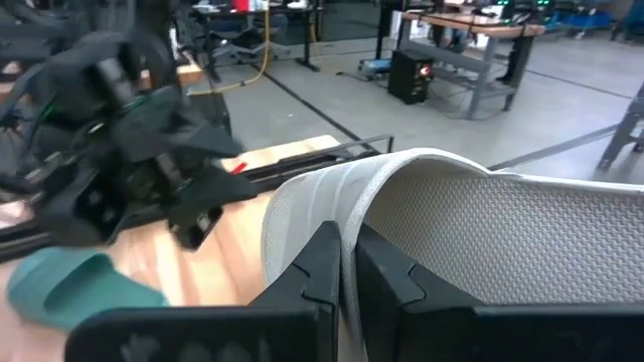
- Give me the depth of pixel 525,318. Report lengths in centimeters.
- 3.5 centimeters.
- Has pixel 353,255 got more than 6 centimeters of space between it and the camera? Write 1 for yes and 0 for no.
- 1
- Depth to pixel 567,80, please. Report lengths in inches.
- 164.5 inches.
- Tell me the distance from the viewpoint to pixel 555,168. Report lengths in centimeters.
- 253.8 centimeters.
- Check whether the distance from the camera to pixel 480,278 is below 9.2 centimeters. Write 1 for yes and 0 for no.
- 0
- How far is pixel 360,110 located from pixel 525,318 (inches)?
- 139.0 inches.
